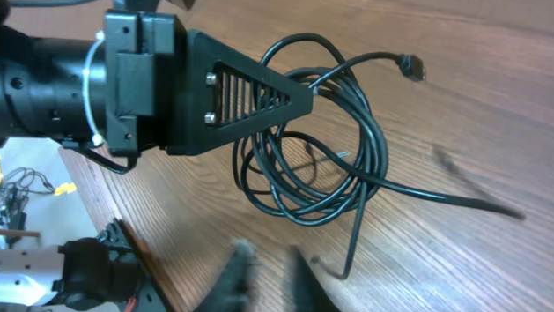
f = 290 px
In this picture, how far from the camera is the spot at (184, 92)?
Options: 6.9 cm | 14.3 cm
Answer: 14.3 cm
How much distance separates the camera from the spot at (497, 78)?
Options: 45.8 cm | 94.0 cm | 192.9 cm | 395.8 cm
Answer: 45.8 cm
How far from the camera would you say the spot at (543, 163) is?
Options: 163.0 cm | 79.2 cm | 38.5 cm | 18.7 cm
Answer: 38.5 cm
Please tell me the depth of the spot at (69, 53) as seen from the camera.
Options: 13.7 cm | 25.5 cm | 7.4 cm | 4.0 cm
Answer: 13.7 cm
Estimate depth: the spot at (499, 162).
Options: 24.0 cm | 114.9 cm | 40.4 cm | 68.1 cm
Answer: 40.4 cm
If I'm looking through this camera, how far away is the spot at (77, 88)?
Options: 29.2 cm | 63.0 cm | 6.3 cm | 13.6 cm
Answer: 13.6 cm
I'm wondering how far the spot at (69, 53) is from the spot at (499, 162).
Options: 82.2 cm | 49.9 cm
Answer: 49.9 cm
